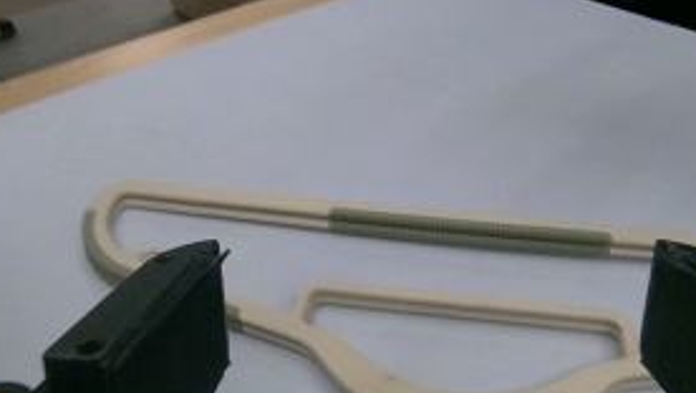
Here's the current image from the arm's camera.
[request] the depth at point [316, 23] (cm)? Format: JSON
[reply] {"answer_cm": 52.0}
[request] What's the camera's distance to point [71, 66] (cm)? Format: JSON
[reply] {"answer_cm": 50.6}
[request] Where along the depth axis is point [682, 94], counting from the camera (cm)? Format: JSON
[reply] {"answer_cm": 41.2}
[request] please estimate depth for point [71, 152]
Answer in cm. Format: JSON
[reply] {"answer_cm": 36.9}
